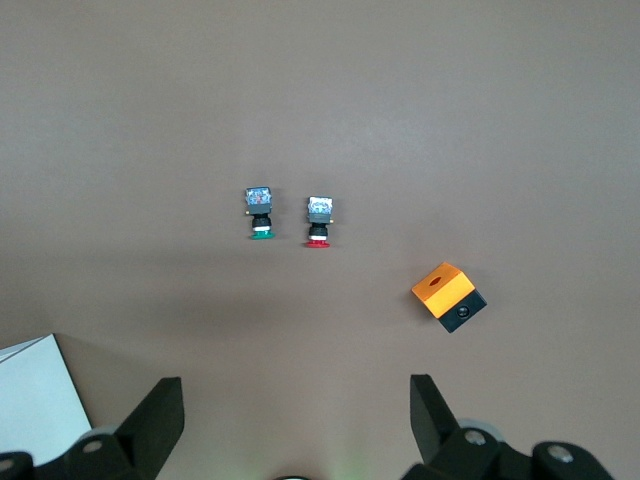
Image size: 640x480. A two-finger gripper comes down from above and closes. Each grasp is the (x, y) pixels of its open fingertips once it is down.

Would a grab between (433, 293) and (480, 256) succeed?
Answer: No

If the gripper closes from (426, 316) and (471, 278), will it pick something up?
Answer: Yes

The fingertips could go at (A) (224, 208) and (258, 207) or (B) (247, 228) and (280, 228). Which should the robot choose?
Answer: B

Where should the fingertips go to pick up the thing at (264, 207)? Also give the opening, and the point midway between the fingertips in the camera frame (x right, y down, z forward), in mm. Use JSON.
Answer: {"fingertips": [[244, 213], [278, 211]], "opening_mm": 53, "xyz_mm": [-94, -45, 603]}

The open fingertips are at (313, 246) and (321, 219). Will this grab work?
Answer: No

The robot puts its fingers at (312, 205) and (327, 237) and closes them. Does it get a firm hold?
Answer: No

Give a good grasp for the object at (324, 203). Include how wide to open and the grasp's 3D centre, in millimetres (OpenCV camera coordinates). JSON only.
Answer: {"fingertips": [[302, 221], [338, 222]], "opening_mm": 56, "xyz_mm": [-3, -31, 607]}

